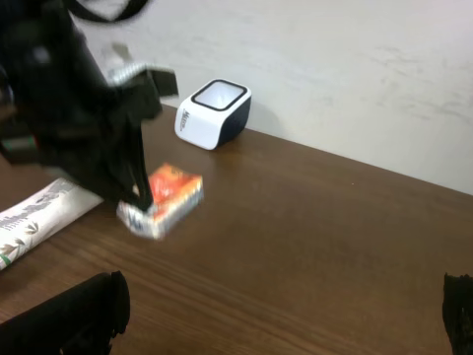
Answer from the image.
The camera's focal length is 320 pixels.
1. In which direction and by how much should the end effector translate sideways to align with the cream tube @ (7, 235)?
Something like 232mm left.
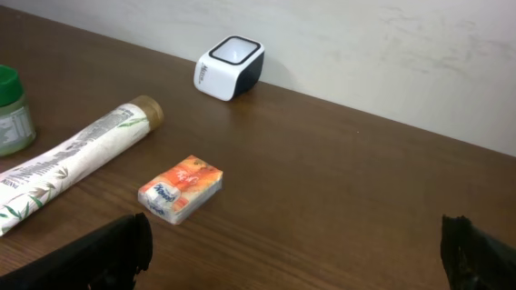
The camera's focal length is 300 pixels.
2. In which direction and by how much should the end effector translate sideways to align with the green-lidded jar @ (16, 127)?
Something like 297mm left.
